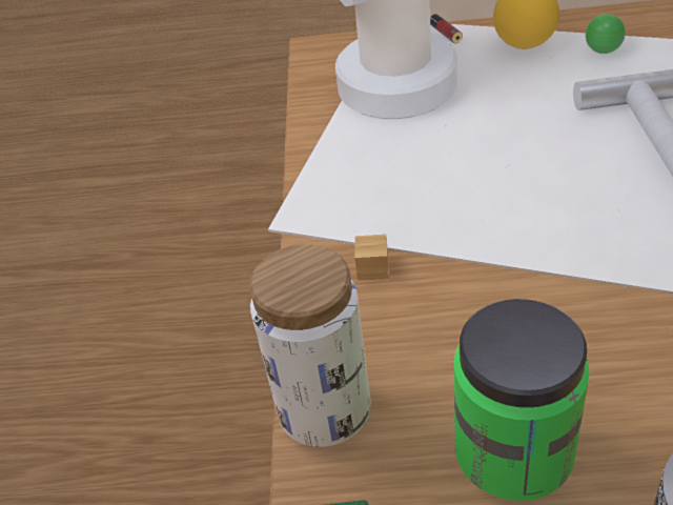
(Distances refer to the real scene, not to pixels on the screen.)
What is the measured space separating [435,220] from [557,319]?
245mm

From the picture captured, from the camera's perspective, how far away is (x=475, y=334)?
1.525ft

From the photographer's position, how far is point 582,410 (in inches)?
18.45

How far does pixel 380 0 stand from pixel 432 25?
19.0 cm

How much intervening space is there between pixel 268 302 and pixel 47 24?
8.367 ft

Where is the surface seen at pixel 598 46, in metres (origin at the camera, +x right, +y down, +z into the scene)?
(0.269, -0.211, 0.842)

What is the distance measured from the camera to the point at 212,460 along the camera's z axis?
142.7cm

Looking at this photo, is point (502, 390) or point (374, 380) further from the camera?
point (374, 380)

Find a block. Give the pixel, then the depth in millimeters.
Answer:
[371, 257], 642 millimeters

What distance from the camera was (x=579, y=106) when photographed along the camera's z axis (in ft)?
2.57

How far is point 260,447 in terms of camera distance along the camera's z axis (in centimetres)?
143.6

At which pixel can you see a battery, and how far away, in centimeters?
[446, 28], 90.7 centimeters

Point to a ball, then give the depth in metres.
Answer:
(605, 34), 0.832 metres

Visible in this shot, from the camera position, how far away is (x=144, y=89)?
2350mm

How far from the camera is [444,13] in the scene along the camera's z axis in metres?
2.04

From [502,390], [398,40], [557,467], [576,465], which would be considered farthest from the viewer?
[398,40]

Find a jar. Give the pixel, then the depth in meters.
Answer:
[518, 398], 0.436 meters

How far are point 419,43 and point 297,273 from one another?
387mm

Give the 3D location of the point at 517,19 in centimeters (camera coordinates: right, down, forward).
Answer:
(18.5, -23.7, 83.8)

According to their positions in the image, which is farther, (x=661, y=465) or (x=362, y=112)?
(x=362, y=112)

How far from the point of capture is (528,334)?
461mm
